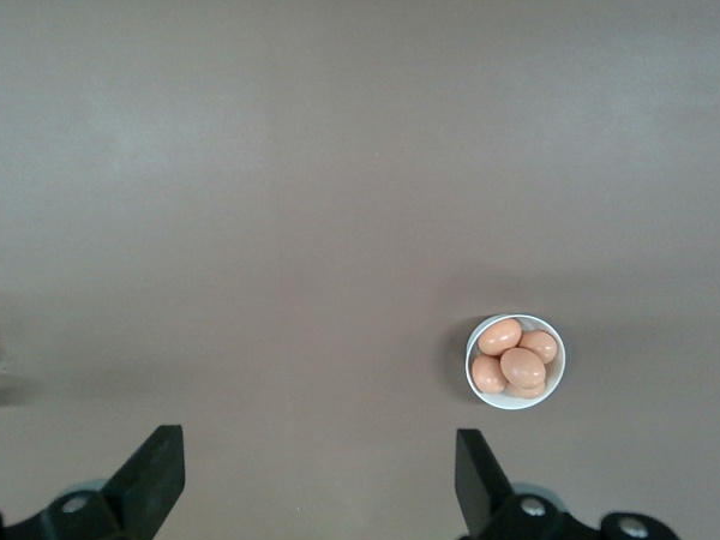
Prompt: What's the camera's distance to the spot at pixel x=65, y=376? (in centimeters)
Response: 58.9 centimeters

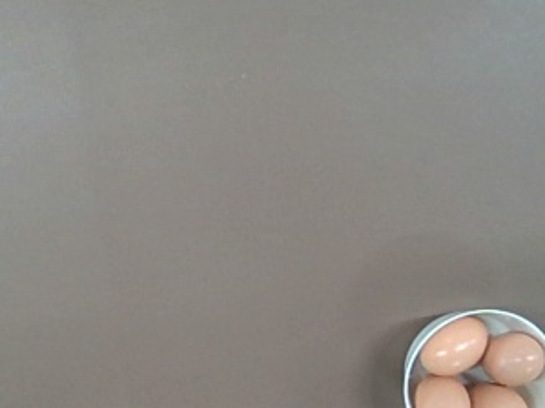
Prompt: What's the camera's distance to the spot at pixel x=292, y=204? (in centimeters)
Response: 55.5 centimeters

